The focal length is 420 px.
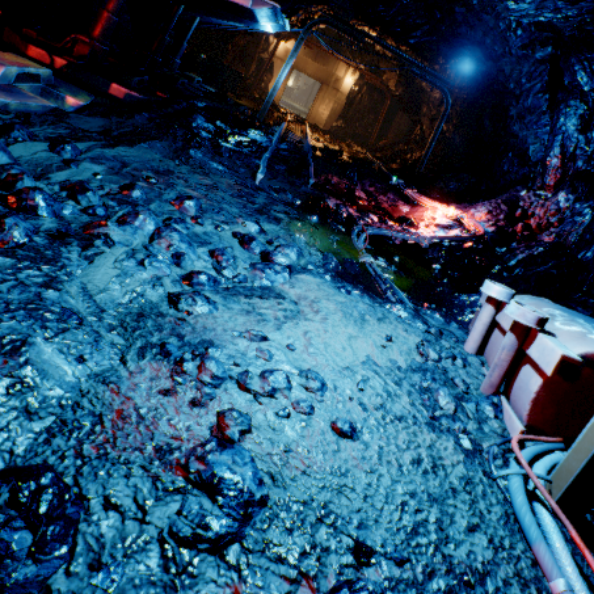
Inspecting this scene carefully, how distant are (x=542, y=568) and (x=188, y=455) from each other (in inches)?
58.9

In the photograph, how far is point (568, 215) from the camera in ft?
21.6

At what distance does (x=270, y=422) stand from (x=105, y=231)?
1.58 metres

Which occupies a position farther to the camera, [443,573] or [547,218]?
[547,218]

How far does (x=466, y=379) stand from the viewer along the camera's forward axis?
299 centimetres

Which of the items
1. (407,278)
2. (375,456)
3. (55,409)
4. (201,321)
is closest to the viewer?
(55,409)

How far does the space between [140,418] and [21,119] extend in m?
3.27

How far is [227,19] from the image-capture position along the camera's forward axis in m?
8.72

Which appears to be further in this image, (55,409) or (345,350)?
(345,350)

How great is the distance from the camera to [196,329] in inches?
87.6

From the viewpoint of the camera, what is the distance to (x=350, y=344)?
2.78m

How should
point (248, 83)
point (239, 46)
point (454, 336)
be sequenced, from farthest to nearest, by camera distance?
point (248, 83) > point (239, 46) > point (454, 336)

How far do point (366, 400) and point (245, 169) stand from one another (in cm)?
457

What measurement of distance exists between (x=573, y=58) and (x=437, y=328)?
6.68 meters

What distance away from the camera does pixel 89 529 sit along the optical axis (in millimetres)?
1237

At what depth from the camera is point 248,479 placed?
1.54 metres

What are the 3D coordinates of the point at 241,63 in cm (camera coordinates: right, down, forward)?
(-270, -1176, 2047)

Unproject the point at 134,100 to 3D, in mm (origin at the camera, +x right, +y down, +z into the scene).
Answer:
(-2357, -2906, 6178)

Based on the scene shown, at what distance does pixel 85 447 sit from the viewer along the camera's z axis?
4.74ft

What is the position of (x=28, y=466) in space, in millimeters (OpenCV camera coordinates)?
(-729, 456, 1276)

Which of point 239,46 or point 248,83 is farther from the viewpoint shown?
point 248,83

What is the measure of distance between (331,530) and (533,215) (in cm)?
781

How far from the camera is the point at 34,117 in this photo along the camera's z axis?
12.5ft
